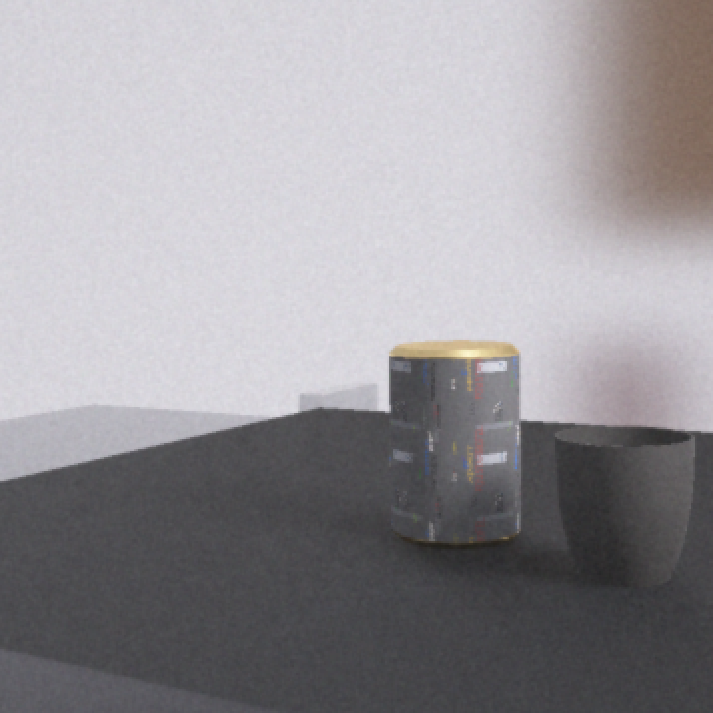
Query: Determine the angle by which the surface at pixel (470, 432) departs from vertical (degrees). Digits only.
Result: 0
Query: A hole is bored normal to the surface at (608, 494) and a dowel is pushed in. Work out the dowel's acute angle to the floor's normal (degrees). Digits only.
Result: 86
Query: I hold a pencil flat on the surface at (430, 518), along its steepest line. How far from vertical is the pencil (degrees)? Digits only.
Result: 0
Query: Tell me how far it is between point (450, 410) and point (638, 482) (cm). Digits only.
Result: 12
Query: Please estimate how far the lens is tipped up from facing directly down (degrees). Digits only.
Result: 85
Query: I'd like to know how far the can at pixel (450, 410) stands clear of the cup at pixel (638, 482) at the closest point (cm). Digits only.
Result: 5
